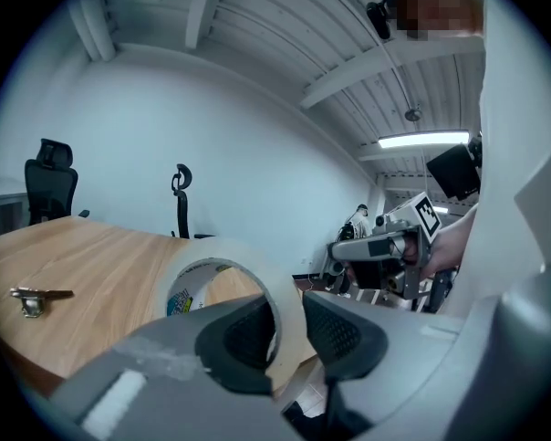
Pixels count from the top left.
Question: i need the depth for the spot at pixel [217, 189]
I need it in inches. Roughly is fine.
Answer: Around 59 inches.

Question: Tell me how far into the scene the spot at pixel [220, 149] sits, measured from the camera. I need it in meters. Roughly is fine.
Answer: Around 1.41 meters.

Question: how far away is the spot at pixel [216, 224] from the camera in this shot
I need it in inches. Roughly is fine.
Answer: Around 61 inches.

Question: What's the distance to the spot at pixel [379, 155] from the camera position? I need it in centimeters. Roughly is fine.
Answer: Around 199 centimeters.

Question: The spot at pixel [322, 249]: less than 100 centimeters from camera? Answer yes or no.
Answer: No.

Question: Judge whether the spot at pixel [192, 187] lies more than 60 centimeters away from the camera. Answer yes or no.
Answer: Yes.

